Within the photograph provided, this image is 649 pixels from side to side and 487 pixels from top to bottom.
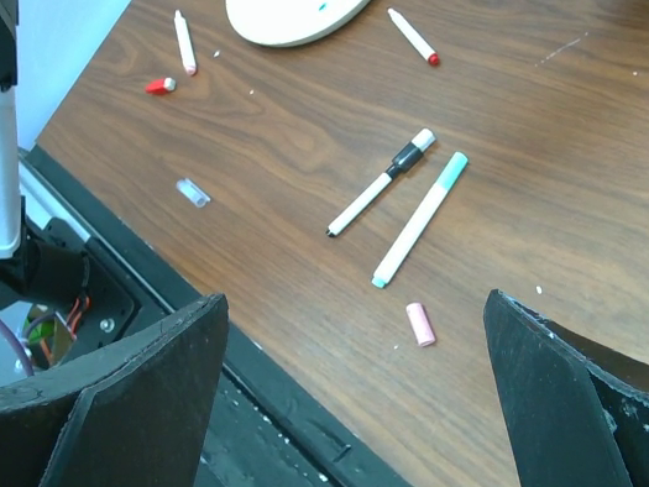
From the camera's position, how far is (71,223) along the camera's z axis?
598 mm

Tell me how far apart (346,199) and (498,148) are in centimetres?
13.2

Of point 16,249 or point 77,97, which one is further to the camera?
point 77,97

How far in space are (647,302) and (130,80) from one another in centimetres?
61.3

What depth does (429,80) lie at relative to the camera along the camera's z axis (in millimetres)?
418

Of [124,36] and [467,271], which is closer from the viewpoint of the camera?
[467,271]

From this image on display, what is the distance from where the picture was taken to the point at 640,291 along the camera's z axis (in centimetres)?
29.6

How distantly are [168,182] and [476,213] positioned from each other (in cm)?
33.6

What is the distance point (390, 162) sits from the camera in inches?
16.25

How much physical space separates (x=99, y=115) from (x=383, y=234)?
17.49 inches

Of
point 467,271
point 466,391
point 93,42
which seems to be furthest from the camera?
point 93,42

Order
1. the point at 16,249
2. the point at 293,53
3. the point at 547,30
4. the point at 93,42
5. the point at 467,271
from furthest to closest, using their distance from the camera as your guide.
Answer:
1. the point at 93,42
2. the point at 293,53
3. the point at 16,249
4. the point at 547,30
5. the point at 467,271

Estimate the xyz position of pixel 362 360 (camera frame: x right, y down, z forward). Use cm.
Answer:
(3.0, 9.0, 37.3)

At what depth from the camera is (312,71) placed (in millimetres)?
487

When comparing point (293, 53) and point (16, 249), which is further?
point (293, 53)

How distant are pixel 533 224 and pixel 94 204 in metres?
0.489

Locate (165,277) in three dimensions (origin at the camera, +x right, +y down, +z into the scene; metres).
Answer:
(-0.159, 0.034, 0.499)

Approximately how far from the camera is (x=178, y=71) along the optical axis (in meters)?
0.589

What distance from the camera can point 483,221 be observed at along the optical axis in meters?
0.358

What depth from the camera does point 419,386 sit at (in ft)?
1.135

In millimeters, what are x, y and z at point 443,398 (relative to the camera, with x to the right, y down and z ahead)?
(83, 109, 336)

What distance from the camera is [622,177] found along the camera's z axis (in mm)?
321

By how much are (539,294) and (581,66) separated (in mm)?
181
